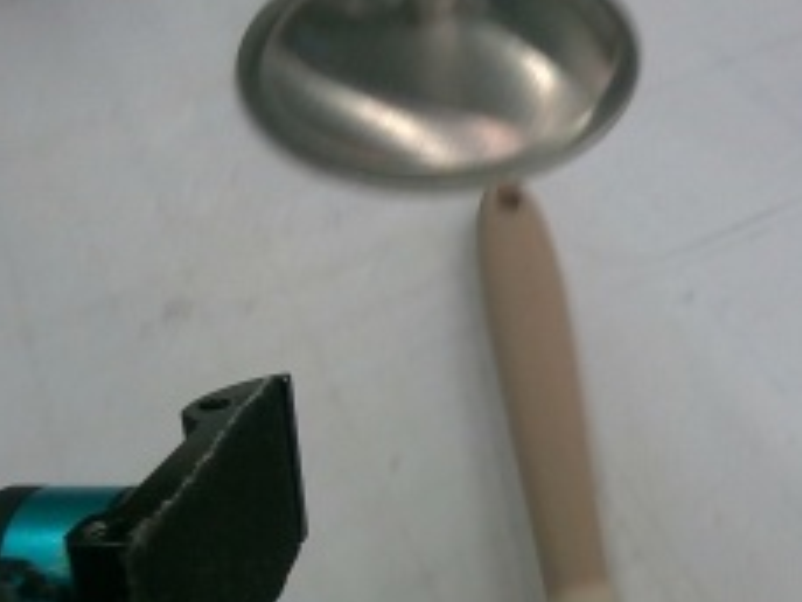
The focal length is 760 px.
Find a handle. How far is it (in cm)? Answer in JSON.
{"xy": [520, 274], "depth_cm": 21.9}
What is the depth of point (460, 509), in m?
0.188
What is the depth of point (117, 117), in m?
0.264
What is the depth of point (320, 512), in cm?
18.7
